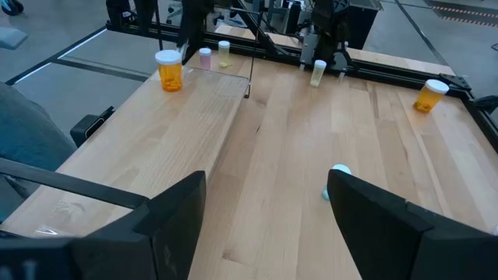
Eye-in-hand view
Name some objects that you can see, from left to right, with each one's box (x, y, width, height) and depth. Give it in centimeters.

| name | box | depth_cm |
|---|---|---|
| wooden board | [0, 68, 248, 168] | 39.5 |
| orange pill bottle | [155, 50, 27, 42] | 43.9 |
| wooden board | [189, 59, 309, 221] | 36.5 |
| pink vial | [199, 48, 13, 22] | 58.1 |
| wooden board | [215, 25, 240, 50] | 80.2 |
| clear vial | [218, 40, 12, 28] | 62.9 |
| orange pill bottle | [413, 79, 36, 34] | 55.9 |

